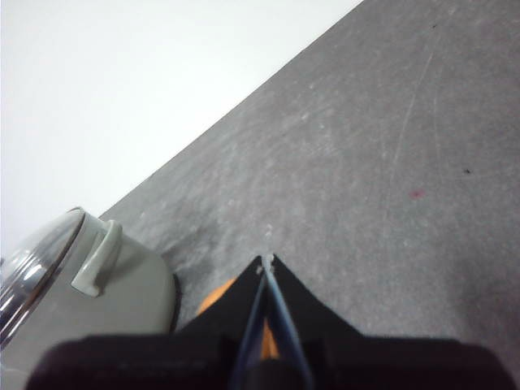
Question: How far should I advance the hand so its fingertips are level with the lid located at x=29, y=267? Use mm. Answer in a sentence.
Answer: The along-axis distance from the fingertips to the lid located at x=29, y=267 works out to 263 mm.

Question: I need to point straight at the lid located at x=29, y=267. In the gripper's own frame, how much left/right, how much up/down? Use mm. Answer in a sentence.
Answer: To center the lid located at x=29, y=267 on the tool axis, the gripper moves 282 mm left and 169 mm down.

